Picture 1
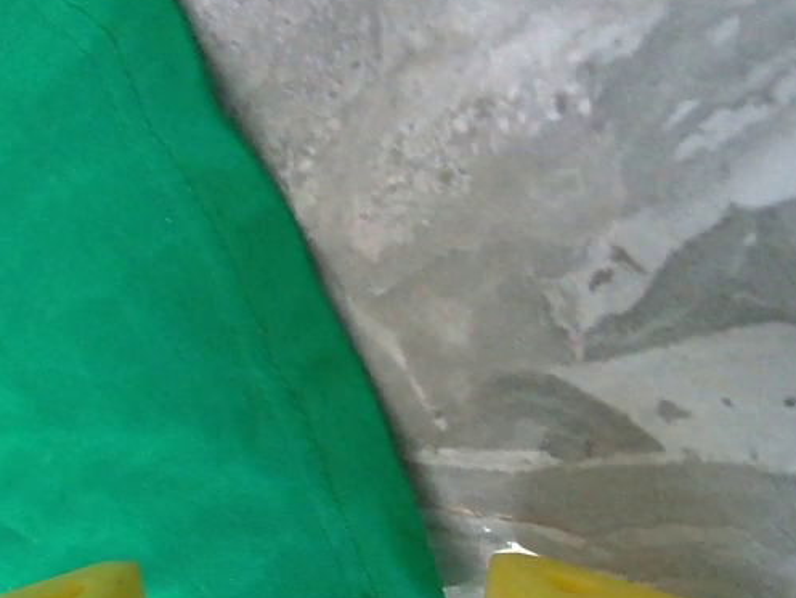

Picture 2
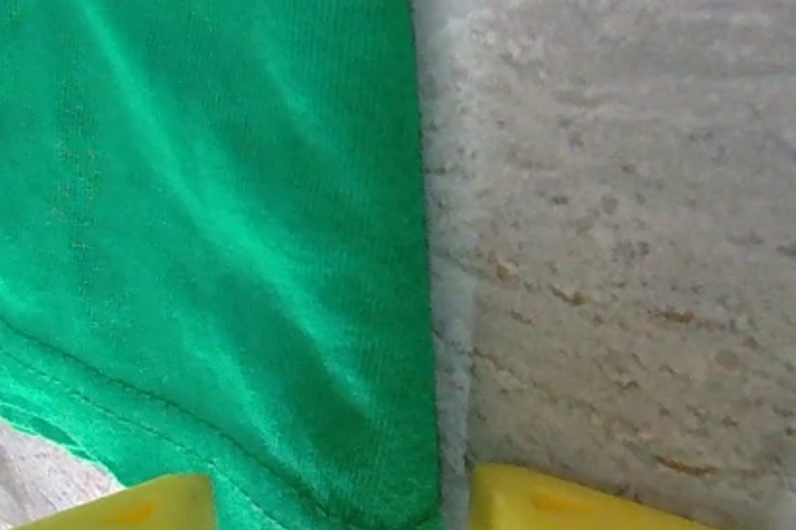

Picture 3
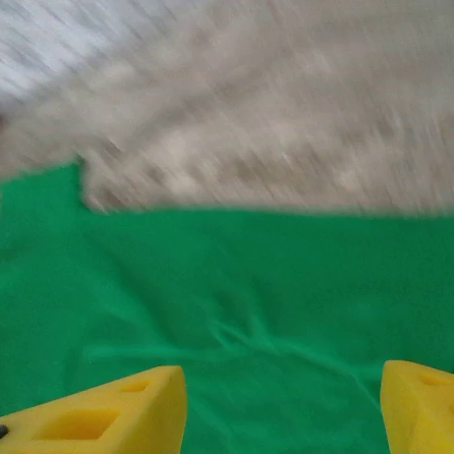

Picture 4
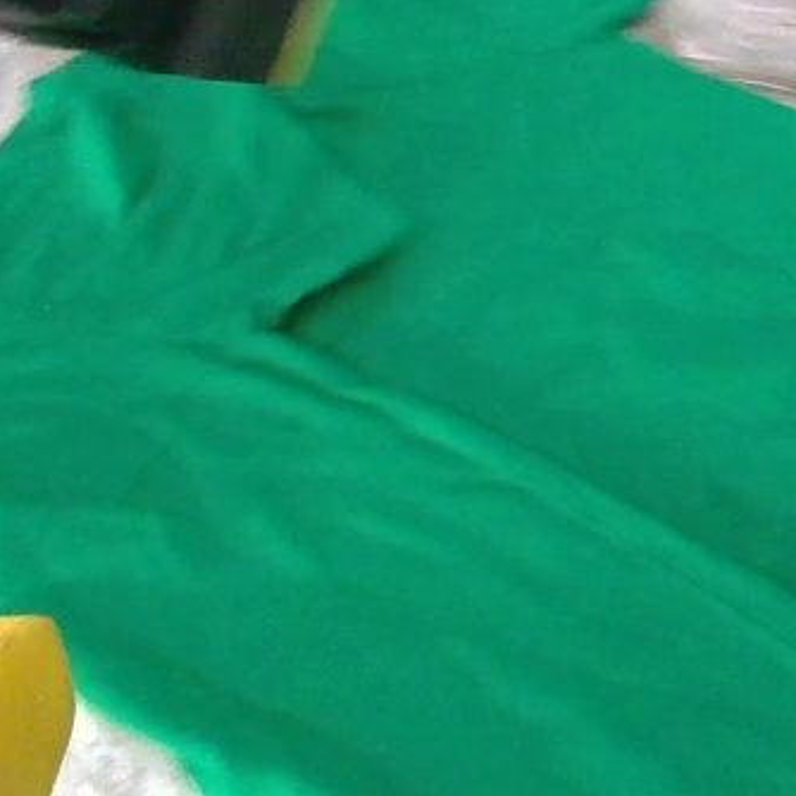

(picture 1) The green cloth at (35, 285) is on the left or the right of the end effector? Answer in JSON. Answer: {"result": "left"}
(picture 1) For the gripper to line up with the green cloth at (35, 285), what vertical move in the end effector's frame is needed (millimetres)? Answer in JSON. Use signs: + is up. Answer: {"up_mm": 27}
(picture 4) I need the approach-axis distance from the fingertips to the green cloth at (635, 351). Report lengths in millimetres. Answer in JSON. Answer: {"result_mm": 216}
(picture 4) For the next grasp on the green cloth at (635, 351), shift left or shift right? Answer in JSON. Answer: {"result": "right"}
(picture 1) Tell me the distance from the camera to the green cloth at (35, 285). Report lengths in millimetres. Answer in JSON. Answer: {"result_mm": 133}
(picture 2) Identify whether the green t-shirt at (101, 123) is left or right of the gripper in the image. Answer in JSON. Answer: {"result": "left"}
